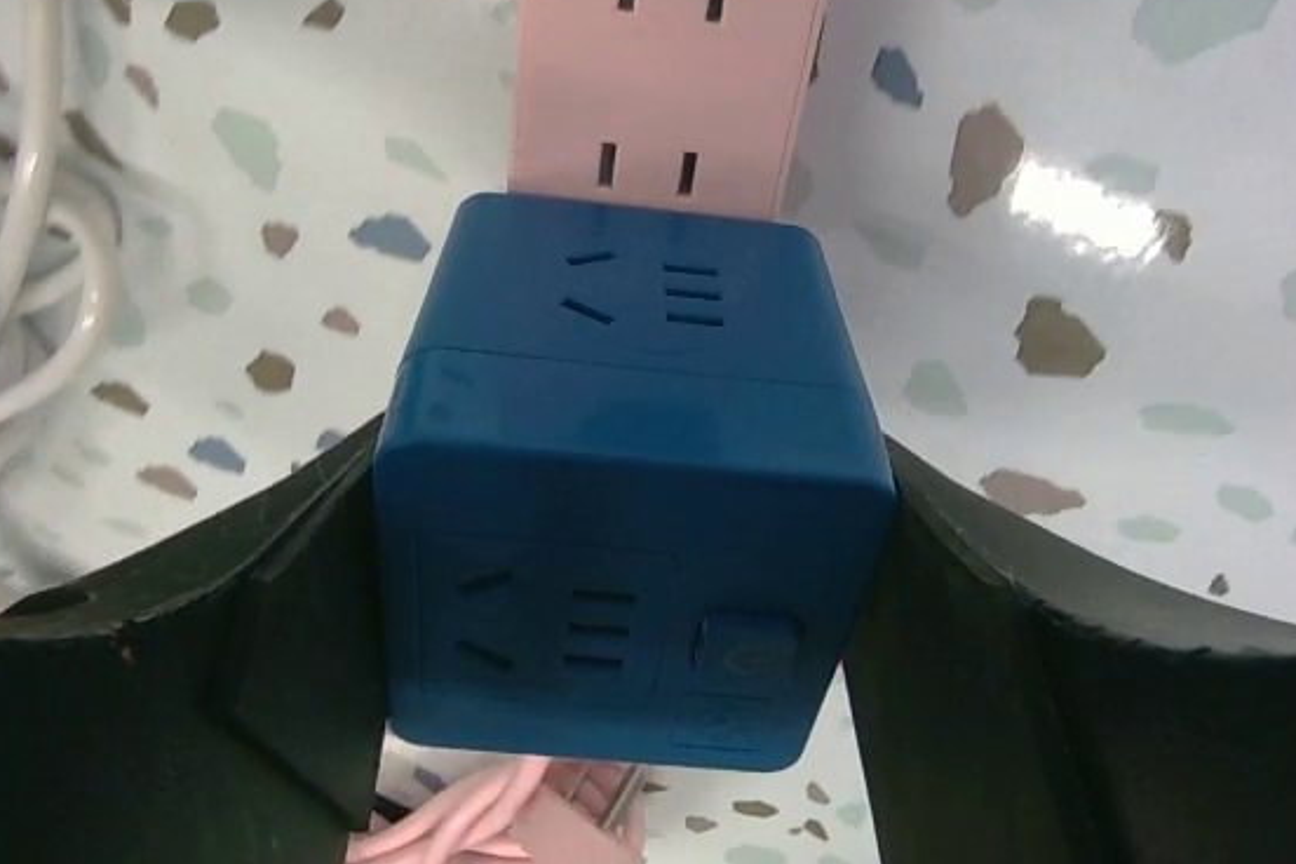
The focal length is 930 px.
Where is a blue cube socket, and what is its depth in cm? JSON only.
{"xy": [639, 501], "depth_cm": 10.3}
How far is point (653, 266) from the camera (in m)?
0.132
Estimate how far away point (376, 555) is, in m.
0.118
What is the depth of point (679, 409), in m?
0.108
